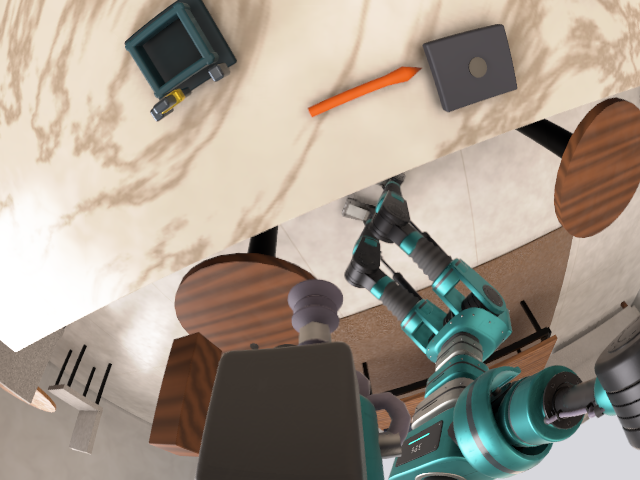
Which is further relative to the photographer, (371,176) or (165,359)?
(165,359)

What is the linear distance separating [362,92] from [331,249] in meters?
1.315

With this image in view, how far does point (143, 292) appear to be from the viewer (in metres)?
1.625

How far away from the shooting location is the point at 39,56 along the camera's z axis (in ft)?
0.460

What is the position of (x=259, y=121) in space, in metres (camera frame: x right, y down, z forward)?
(-0.045, -0.088, 0.208)

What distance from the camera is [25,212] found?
22.9 centimetres

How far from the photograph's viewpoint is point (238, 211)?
0.836 feet

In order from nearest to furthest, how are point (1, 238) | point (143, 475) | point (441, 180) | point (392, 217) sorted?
point (1, 238) < point (392, 217) < point (441, 180) < point (143, 475)

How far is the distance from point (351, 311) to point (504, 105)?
169.8 centimetres

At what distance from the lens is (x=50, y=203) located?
0.228m

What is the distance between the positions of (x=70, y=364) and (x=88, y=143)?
11.939ft

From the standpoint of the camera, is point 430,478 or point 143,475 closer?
point 430,478

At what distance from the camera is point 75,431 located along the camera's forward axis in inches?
66.95

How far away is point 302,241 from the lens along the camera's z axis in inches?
57.32

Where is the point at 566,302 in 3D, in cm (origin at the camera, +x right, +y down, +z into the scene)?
(227.7, 57.7, 206.5)

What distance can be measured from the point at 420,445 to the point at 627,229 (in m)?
2.730

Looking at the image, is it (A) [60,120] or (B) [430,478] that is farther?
(B) [430,478]

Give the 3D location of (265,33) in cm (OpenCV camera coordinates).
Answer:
(-3.7, -14.1, 16.9)

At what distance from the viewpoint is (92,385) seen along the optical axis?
2.605m

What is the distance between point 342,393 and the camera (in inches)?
2.06

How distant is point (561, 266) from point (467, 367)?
1892mm

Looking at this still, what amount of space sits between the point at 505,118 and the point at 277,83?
19.3cm

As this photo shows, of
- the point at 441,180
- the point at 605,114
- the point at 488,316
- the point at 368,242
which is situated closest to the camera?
the point at 605,114
